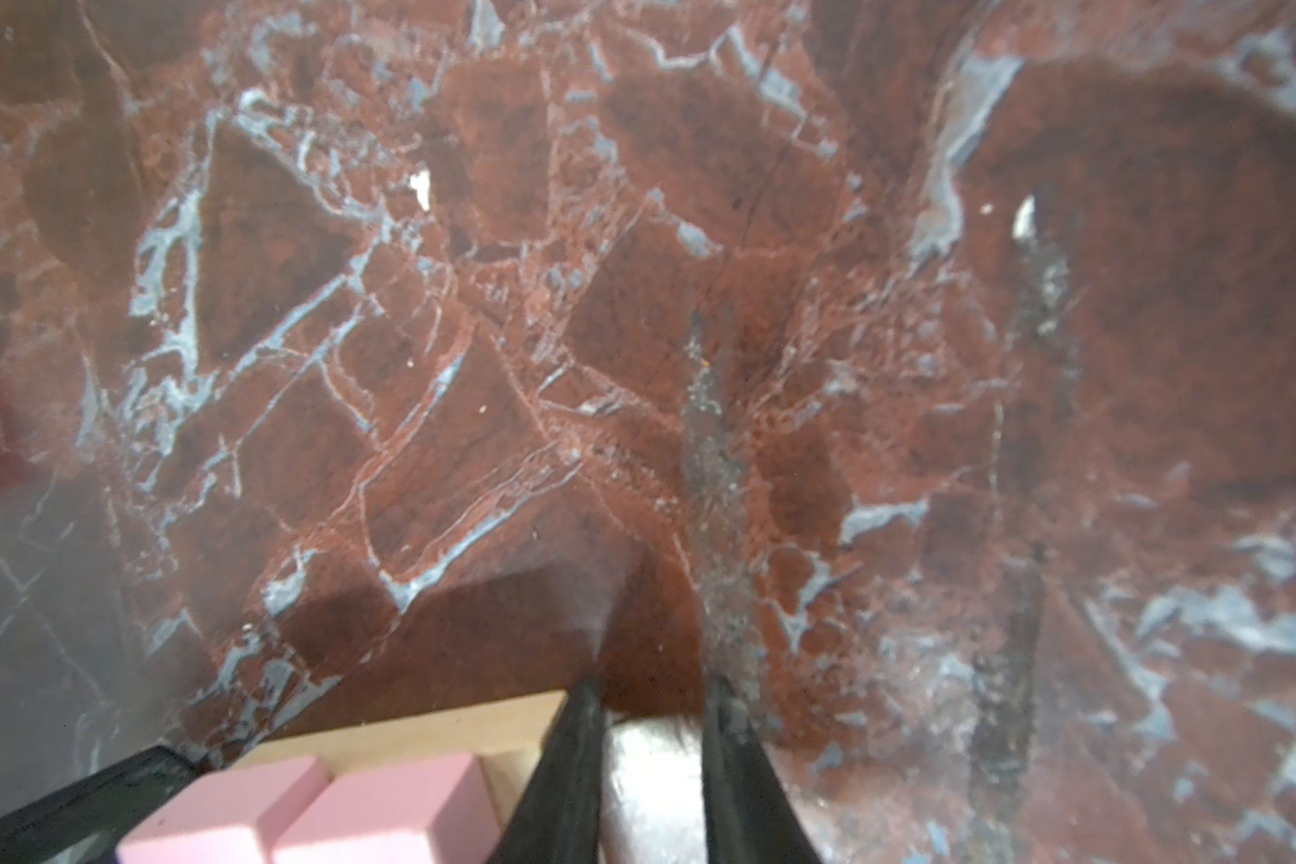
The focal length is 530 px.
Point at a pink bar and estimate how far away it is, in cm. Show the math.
Position in the image: (408, 813)
Opposite edges: (308, 808), (492, 808)
Apparent size = 492 - 308 = 184 px
Real size ≈ 3.0 cm
Depth = focal length × real size / apparent size = 530 × 3.0 / 184 = 8.6 cm
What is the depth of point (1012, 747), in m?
0.09
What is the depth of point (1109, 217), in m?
0.08
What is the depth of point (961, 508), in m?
0.09
